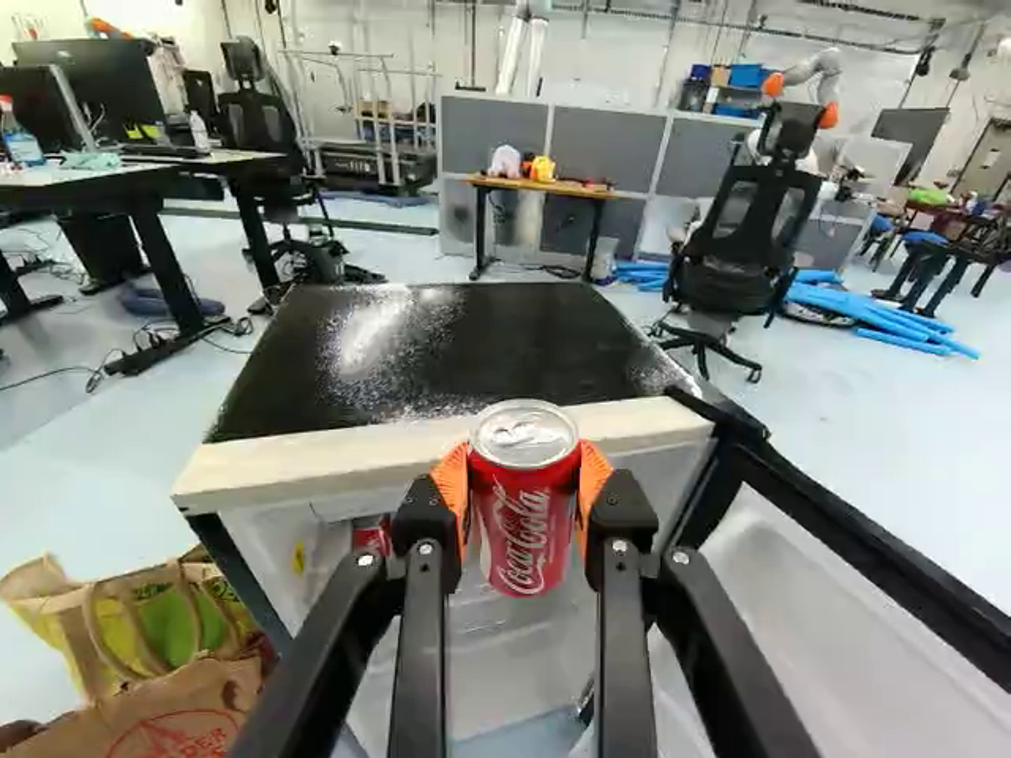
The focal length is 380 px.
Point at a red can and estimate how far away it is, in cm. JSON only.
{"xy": [525, 441], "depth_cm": 18.3}
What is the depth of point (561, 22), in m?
5.955
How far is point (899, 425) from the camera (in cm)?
179.8
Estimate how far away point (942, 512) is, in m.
1.365
